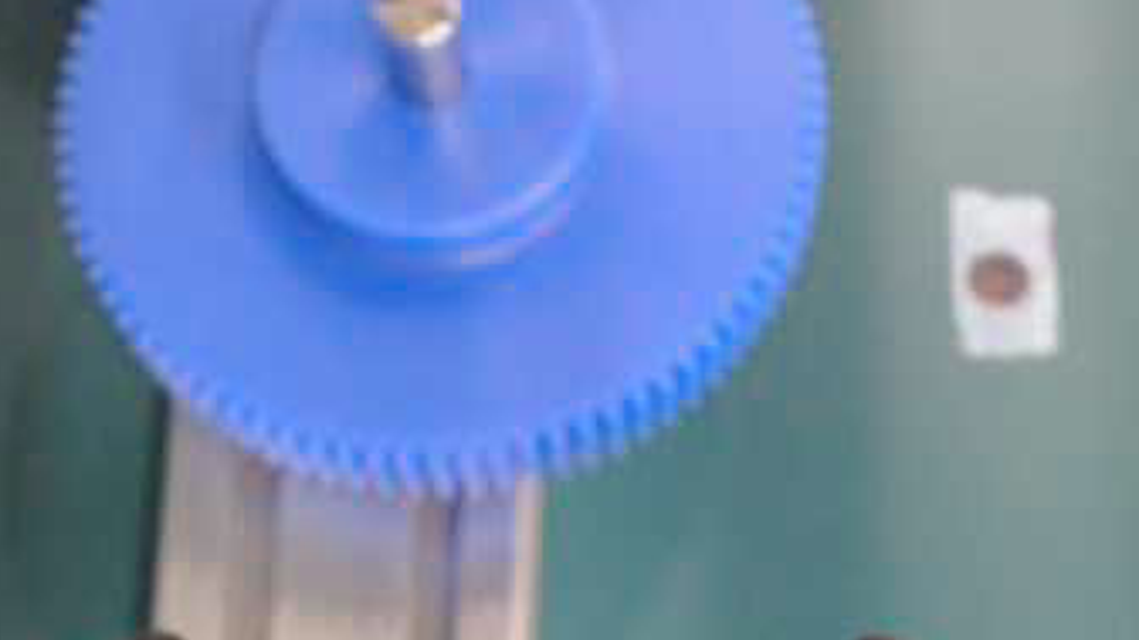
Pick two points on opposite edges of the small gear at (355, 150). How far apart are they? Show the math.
Real span ≈ 12.1 cm
Edge pixels: (59, 150), (822, 150)
Span in the image = 822 − 59 = 763 px
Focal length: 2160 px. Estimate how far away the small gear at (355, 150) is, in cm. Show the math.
Distance = focal length × real span ÷ span in the image = 2160 × 12.1 ÷ 763 = 34.3 cm
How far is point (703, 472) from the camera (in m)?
0.377
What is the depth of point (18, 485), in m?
0.382
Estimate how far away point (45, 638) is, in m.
0.372
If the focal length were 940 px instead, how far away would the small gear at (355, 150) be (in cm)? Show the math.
Distance = focal length × real span ÷ span in the image = 940 × 12.1 ÷ 763 = 14.9 cm
